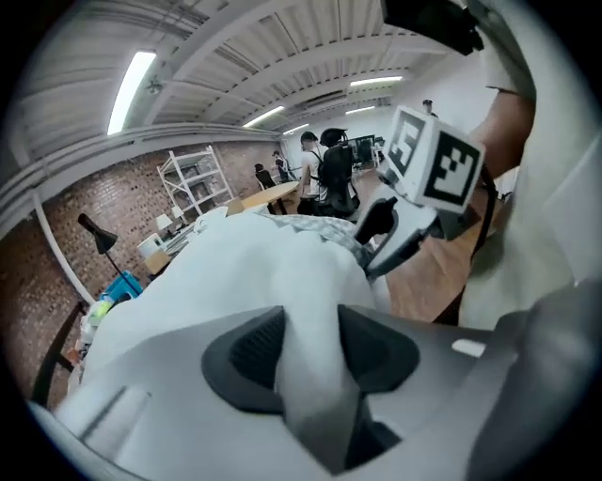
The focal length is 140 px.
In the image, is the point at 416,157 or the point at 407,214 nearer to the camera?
the point at 416,157

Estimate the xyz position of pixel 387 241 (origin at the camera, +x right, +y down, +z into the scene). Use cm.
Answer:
(10.1, 0.5, 16.2)

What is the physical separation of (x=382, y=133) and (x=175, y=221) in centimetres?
711.9

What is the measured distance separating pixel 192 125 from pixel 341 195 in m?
3.214

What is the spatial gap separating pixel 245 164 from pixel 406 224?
506.9 centimetres

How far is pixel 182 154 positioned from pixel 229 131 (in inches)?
64.39

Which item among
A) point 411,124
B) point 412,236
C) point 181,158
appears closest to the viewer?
point 411,124

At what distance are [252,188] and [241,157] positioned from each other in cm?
107.9

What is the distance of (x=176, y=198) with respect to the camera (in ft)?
6.996

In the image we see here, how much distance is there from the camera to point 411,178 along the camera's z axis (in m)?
0.103

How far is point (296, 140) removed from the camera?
17.470 feet

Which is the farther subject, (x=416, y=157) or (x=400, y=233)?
(x=400, y=233)

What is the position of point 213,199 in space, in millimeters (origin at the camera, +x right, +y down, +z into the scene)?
(-2168, -910, 3006)

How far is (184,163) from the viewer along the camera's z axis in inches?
81.89

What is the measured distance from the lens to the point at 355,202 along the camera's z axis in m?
1.507

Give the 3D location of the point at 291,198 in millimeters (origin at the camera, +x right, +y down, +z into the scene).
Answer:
(-372, -1058, 3764)

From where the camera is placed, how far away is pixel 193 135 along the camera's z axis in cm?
236.8

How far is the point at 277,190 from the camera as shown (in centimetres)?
175.5

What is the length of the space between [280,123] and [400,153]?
653.4 centimetres

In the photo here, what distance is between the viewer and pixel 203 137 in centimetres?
263.4

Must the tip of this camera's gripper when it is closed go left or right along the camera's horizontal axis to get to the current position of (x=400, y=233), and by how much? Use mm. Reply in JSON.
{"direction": "right", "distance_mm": 101}

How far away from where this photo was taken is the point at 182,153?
7.374 feet

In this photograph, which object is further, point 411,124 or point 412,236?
point 412,236

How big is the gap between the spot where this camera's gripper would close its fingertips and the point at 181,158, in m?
2.955

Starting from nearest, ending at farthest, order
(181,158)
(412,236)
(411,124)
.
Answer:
(411,124)
(412,236)
(181,158)

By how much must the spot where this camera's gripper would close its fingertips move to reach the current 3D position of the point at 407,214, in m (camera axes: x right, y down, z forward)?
(0.108, -0.079, 0.030)
